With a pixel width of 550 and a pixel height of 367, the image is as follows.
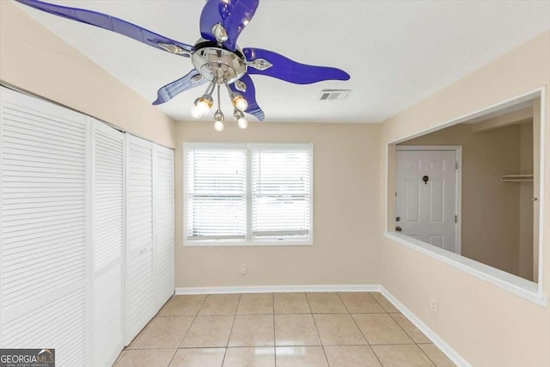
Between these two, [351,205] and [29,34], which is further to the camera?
[351,205]

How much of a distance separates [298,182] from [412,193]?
162 centimetres

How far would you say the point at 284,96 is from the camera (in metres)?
2.40

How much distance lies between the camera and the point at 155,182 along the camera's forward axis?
9.05 ft

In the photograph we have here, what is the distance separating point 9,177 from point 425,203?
13.4 ft

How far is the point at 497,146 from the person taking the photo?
329cm

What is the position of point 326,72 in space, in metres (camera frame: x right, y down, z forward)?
(0.25, -0.53, 1.12)

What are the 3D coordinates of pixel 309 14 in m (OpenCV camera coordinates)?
(0.18, -0.88, 1.23)

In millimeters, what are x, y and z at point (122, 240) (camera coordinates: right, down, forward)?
(-1381, 514, 2145)

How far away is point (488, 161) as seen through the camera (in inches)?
130

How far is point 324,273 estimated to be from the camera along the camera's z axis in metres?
3.44

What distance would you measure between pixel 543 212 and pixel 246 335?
256cm

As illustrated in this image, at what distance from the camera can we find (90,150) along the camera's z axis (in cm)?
171

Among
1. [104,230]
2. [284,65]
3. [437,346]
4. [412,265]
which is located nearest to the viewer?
[284,65]

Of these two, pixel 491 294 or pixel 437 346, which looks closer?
pixel 491 294

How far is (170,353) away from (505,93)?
3371 millimetres

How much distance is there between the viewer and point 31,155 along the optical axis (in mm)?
1305

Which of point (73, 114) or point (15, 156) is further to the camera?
point (73, 114)

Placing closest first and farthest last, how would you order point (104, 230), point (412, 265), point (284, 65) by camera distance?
point (284, 65) → point (104, 230) → point (412, 265)

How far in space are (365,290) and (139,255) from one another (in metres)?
3.00

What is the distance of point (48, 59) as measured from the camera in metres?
1.39

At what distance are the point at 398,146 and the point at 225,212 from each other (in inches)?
103

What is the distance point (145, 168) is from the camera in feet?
8.34
